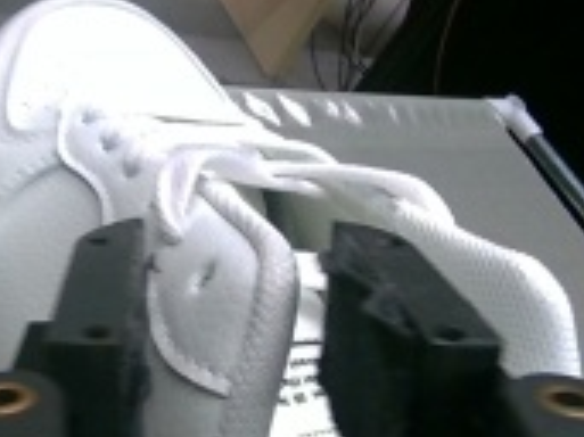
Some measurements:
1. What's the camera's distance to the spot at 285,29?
It's roughly 196.7cm from the lens.
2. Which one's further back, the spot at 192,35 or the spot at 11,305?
It's the spot at 192,35.
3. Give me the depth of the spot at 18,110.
Its depth is about 17.8cm.
